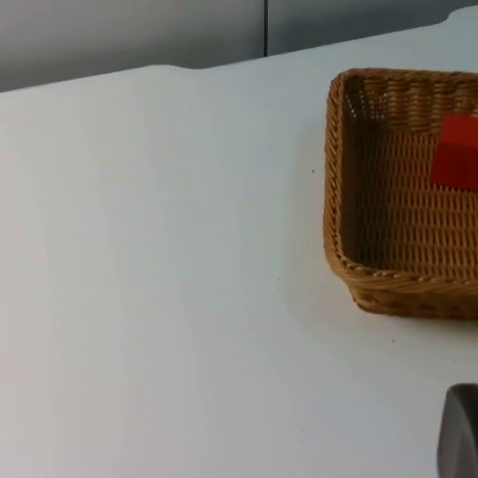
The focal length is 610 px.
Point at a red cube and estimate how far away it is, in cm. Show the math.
Location: (465, 151)
Edge pixels: (456, 189), (473, 117)
Span in pixels = √((473 − 456)² + (189 − 117)²) = 74 px
Real span ≈ 6.9 cm
Depth = focal length × real span ÷ span in pixels = 610 × 6.9 ÷ 74 = 56.9 cm
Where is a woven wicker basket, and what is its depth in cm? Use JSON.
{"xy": [415, 293], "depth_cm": 45.0}
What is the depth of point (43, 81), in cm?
78.3
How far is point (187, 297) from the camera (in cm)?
50.7
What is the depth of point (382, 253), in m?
0.531
